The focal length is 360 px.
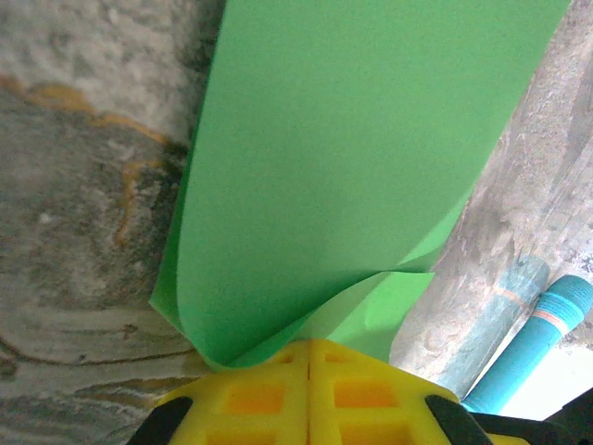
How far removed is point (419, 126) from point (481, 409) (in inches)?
15.61

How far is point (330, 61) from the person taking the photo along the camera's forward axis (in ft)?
0.19

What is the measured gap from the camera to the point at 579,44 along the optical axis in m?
0.13

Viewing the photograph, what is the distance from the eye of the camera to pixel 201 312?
0.205 feet

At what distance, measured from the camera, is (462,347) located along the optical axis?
0.802 feet

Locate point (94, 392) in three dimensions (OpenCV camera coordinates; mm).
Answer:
(-32, 26, 55)

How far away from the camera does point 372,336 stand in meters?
0.12

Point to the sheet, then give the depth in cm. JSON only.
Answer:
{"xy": [352, 158], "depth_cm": 7.2}

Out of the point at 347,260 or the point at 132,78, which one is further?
the point at 347,260

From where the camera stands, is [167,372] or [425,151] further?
[425,151]

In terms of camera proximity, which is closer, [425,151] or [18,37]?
[18,37]

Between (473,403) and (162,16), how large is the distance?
0.45m

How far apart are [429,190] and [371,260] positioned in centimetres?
2.6

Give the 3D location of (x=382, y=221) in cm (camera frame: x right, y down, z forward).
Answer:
(2.0, 0.0, 9.1)

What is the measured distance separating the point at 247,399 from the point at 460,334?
0.616ft

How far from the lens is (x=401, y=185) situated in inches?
3.51

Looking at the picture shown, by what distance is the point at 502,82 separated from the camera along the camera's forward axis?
102mm

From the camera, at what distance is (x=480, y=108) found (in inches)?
3.92
